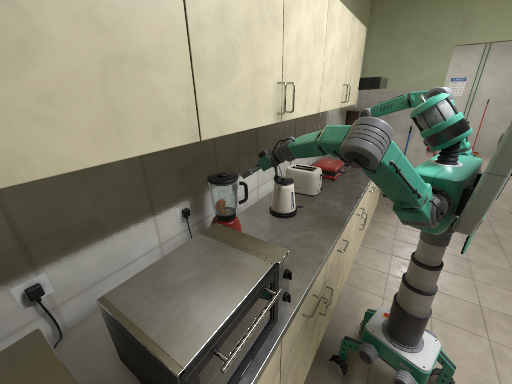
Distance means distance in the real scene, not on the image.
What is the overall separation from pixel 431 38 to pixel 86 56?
4.004m

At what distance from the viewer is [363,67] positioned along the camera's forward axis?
3.470m

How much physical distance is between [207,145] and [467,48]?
7477 mm

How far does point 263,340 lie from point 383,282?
1857mm

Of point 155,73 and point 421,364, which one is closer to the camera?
point 155,73

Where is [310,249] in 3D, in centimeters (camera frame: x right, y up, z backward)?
(27.2, -28.7, -115.2)

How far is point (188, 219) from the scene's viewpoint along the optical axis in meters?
1.154

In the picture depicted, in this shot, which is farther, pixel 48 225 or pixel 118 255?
pixel 118 255

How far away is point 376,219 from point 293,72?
106.54 inches

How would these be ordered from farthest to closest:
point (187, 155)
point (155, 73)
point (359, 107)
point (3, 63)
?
1. point (359, 107)
2. point (187, 155)
3. point (155, 73)
4. point (3, 63)

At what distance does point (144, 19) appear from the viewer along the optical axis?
18.79 inches

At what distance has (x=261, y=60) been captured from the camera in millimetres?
834

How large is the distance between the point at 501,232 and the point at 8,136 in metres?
4.176

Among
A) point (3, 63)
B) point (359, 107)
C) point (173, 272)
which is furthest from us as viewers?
point (359, 107)

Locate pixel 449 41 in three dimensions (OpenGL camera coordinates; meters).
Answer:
(2.419, 1.881, -2.880)

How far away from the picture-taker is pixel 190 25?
1.864 ft

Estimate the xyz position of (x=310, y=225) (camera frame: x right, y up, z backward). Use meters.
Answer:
(0.321, -0.197, -1.356)

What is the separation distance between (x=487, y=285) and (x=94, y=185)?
9.912 feet

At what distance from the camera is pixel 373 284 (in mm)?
2092

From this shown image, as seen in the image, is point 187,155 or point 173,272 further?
point 187,155

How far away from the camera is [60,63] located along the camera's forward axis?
0.383 m

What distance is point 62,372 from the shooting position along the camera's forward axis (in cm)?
40.0

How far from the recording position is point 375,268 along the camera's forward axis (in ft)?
7.472
